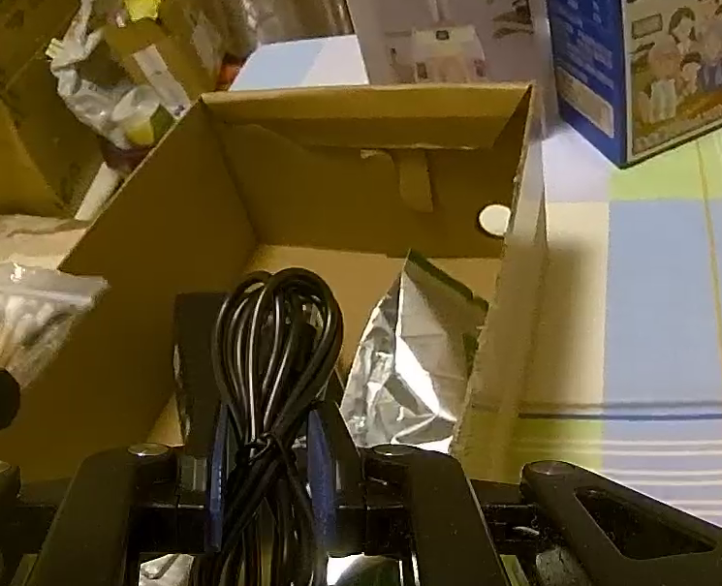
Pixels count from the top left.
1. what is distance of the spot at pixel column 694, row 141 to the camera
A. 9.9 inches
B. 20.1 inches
B
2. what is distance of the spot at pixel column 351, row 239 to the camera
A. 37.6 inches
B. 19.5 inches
B
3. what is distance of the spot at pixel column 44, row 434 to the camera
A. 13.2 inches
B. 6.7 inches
A
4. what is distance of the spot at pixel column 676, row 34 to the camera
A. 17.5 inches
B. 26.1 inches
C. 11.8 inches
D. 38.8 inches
A
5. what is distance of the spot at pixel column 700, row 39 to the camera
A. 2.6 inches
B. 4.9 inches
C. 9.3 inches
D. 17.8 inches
D
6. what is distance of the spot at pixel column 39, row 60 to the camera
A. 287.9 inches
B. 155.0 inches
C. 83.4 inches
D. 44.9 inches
D
